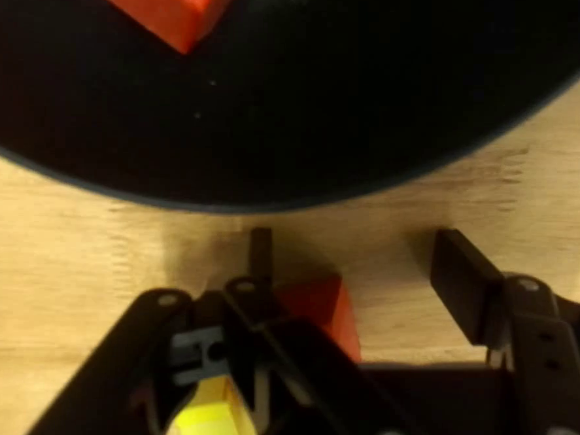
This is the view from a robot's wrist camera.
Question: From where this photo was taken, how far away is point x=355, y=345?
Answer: 16.9 cm

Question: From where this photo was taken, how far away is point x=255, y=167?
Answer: 10.1 cm

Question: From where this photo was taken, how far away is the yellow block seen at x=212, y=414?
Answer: 15.1 cm

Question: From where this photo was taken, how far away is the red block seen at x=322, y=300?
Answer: 15.6 cm

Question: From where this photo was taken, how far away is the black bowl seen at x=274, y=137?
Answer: 11.3 cm

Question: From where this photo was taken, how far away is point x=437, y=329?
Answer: 17.8 cm

